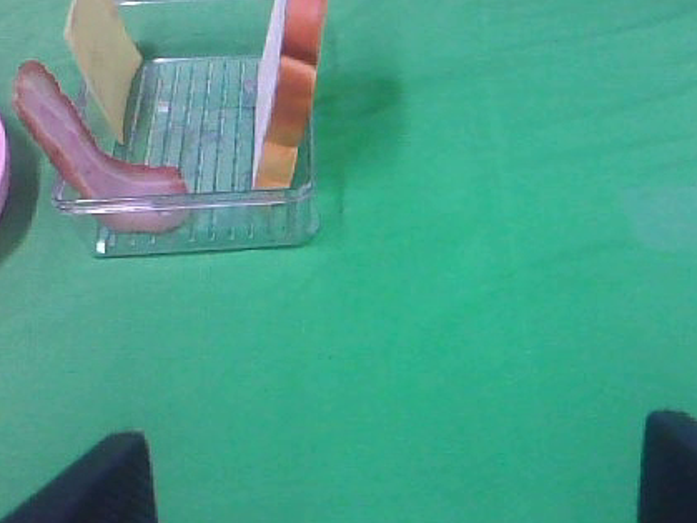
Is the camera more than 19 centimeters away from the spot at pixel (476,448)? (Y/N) Y
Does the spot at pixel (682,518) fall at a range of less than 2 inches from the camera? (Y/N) N
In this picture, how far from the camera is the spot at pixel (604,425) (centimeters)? Roughly 38 centimeters.
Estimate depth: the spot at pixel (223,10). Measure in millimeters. About 604 millimeters.
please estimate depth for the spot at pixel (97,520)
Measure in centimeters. It's roughly 10 centimeters from the lens.
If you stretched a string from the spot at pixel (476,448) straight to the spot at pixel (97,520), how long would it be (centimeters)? Approximately 30 centimeters.
